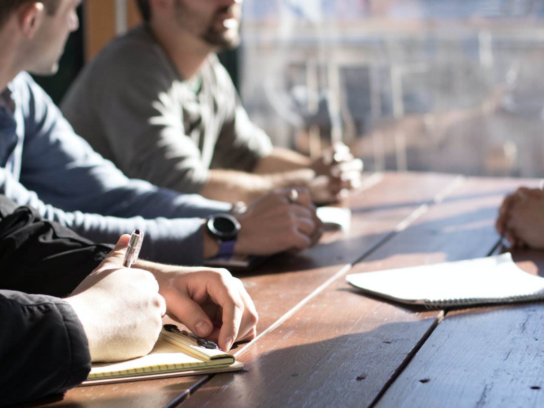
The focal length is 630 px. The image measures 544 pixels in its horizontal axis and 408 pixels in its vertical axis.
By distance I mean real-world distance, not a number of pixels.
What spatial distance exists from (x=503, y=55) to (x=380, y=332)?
11.4 ft

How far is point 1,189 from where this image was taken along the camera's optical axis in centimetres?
110

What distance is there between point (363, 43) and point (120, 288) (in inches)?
148

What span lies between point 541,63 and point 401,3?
93 cm

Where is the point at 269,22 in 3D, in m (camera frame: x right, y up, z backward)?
(-0.02, 1.25, -4.36)

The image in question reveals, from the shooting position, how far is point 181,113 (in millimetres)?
2009

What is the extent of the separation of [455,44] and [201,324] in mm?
3600

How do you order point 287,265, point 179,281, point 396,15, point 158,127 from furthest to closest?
point 396,15, point 158,127, point 287,265, point 179,281

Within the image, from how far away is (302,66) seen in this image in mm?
4381

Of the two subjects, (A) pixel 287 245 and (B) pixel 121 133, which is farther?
(B) pixel 121 133

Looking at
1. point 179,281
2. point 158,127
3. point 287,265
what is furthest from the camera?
point 158,127

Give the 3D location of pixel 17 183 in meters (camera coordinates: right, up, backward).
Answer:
(-0.47, 0.04, -1.16)

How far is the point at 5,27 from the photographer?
1278mm

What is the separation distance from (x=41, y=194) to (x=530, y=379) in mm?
1173

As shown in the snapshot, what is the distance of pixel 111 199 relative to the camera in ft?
4.73

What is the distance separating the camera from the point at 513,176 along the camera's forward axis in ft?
12.9

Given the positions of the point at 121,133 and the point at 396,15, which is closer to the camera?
the point at 121,133

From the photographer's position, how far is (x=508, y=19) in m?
3.77

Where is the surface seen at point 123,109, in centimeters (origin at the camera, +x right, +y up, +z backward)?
(-42, 27, -182)

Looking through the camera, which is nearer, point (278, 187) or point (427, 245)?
point (427, 245)

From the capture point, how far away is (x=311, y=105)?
437cm

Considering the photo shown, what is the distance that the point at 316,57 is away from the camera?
434cm

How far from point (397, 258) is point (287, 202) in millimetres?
245
